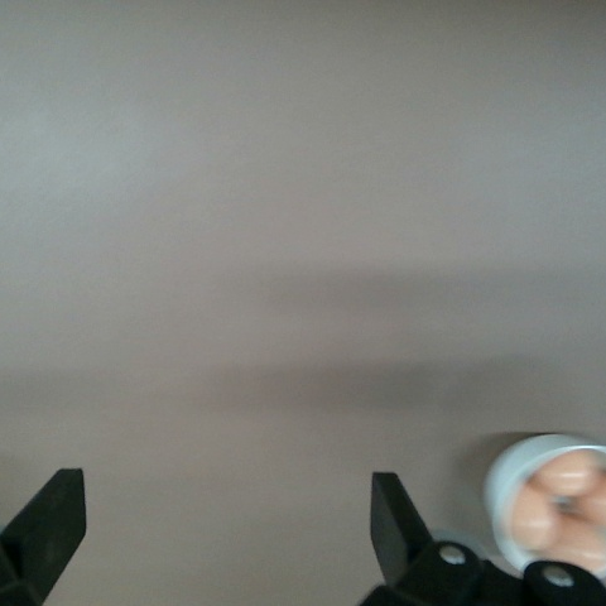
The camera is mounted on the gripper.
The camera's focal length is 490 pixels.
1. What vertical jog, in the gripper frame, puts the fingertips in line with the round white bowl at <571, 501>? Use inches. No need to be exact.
5 down
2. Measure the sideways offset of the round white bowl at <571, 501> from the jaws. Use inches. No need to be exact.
10 to the right
